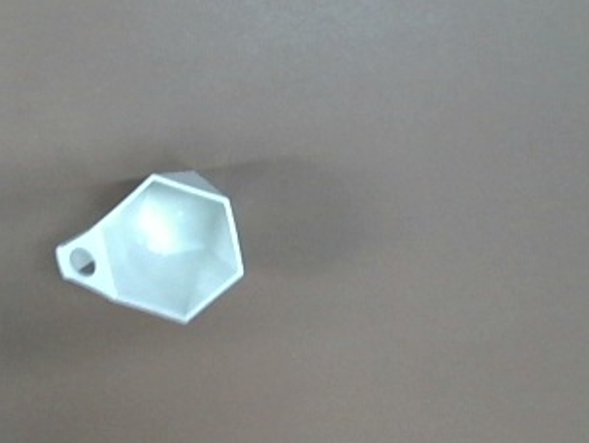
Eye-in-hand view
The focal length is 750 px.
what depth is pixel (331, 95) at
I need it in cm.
51 cm
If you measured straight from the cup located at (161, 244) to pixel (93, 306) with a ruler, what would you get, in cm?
7 cm
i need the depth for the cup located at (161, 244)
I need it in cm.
50 cm
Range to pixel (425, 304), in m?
0.54 m
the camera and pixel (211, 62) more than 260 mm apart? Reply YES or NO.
YES
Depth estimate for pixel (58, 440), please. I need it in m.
0.54 m
